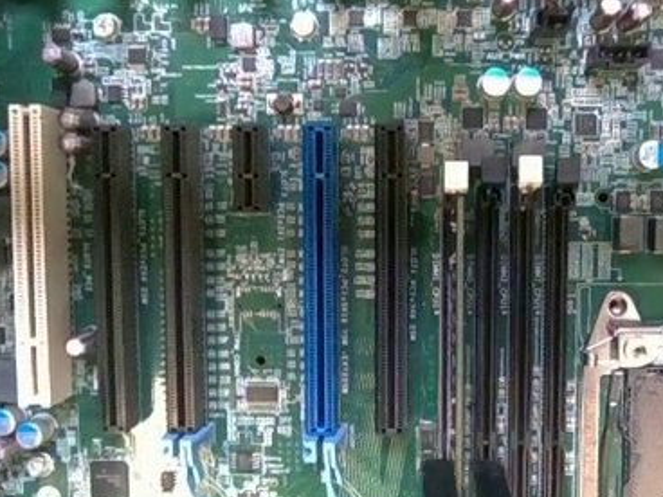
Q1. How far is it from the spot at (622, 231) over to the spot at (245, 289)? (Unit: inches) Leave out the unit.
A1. 4.4

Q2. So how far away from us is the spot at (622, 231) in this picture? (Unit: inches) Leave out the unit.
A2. 7.8

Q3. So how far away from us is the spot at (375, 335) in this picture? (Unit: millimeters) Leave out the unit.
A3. 210

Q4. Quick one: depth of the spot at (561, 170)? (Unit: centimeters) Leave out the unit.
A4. 18.8

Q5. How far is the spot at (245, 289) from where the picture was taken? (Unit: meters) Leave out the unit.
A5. 0.217

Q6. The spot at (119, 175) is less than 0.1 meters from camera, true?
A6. No

